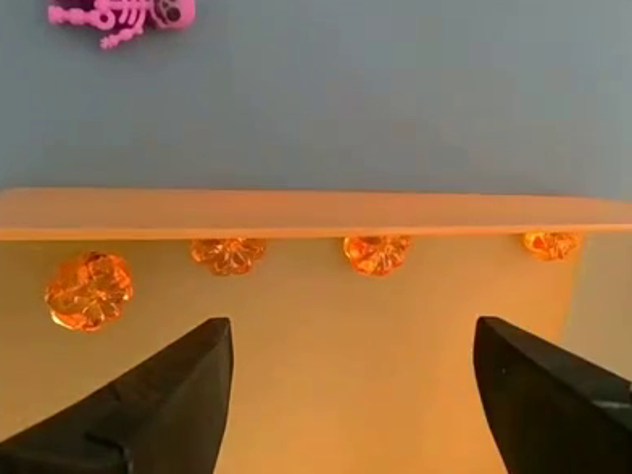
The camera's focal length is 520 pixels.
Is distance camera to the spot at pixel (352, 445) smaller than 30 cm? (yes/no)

Yes

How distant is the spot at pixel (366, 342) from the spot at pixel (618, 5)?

16.0 cm

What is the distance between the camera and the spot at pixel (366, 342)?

19.9 cm

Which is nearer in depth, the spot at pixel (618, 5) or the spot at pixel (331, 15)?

The spot at pixel (331, 15)

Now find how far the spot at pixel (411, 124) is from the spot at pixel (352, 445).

12.9 cm

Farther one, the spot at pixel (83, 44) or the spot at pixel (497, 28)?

The spot at pixel (497, 28)

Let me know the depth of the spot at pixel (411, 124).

18.2 cm

